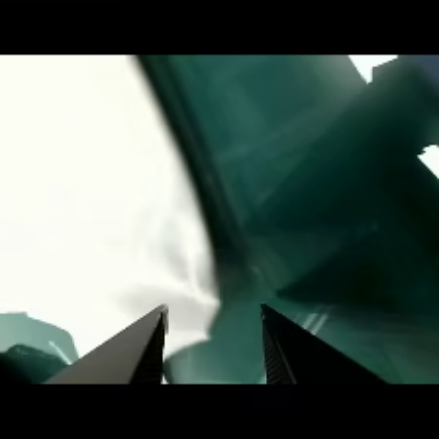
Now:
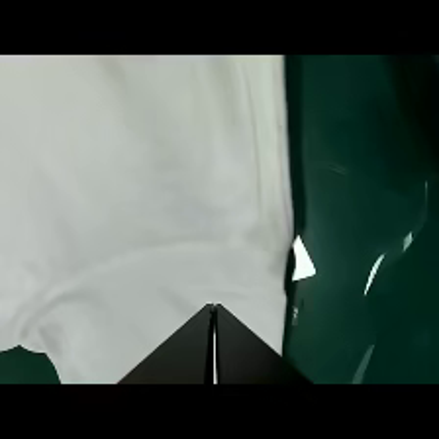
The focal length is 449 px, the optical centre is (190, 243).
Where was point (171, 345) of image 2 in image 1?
on the gripper
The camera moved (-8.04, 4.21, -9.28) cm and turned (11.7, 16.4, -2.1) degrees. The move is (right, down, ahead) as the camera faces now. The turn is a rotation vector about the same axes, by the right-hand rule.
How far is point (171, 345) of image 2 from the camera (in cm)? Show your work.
Match in image 1: it moves with the camera, so can't triangulate
Depth by eye ~ 12.8 cm
